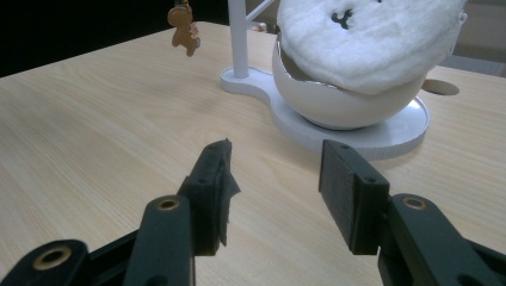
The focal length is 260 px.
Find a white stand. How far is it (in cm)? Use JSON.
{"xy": [386, 140], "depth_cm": 23.7}
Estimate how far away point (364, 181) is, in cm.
7.3
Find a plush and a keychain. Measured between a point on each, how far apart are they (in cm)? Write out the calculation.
Plush: pixel (364, 44), depth ≈ 18.2 cm
Keychain: pixel (179, 17), depth ≈ 29.1 cm
Difference across the image ≈ 17.7 cm
Depth difference = 29.1 - 18.2 = 10.9 cm
Straight-line distance = √(difference across the image² + depth difference²) = √(17.7² + 10.9²) = 20.8 cm
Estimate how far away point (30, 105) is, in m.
0.331
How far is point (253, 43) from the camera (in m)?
0.499
